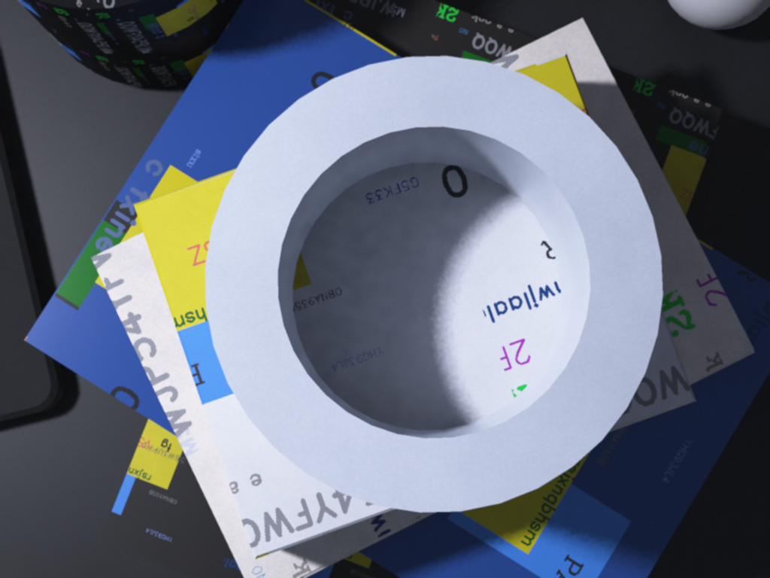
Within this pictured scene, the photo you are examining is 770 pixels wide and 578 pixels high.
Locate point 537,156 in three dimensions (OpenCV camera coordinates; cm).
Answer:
(3.7, -3.2, 29.5)

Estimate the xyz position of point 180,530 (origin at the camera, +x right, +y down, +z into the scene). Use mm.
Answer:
(-68, 80, 398)

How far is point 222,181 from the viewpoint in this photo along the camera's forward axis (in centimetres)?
34.3

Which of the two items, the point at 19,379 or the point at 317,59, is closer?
the point at 317,59

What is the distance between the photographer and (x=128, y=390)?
0.38 meters

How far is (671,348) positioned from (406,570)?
0.365 feet

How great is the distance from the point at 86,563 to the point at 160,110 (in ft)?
0.54

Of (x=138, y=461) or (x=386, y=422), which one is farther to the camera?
(x=138, y=461)

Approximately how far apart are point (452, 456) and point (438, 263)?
7.0cm

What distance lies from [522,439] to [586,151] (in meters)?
0.07

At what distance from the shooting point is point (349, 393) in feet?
1.11

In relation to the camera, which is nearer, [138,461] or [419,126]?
[419,126]

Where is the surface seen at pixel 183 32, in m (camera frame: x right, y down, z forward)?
(-0.064, -0.082, 0.383)

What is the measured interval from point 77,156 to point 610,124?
7.59 inches

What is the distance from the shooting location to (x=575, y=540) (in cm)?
38.1

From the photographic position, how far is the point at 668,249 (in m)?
0.37

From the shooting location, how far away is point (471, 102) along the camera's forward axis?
29.6 cm

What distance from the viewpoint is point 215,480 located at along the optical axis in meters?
0.37

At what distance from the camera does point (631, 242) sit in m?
0.29

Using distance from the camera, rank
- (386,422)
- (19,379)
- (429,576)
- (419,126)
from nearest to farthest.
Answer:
1. (419,126)
2. (386,422)
3. (429,576)
4. (19,379)

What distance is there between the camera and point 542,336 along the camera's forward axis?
1.113 feet

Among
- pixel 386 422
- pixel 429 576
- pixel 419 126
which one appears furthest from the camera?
pixel 429 576

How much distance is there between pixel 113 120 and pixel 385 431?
8.02 inches
